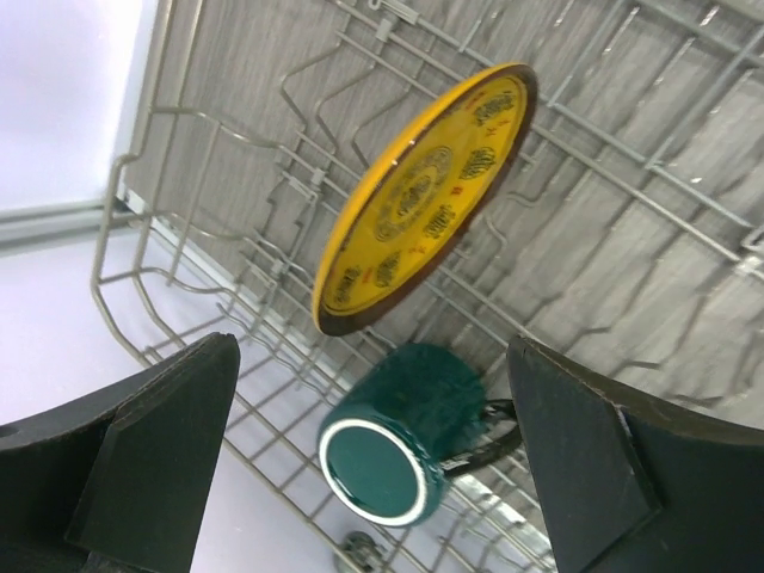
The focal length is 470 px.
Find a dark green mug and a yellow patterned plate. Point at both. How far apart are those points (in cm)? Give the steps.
Dark green mug: pixel (404, 430), depth ≈ 24.8 cm
Yellow patterned plate: pixel (412, 205), depth ≈ 23.4 cm
Difference in the image plane ≈ 11.6 cm
Depth difference = 24.8 − 23.4 = 1.4 cm
Distance = √(difference in the image plane² + depth difference²) = √(11.6² + 1.4²) = 11.7 cm
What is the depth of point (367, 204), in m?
0.16
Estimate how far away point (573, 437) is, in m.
0.10
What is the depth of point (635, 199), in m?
0.25
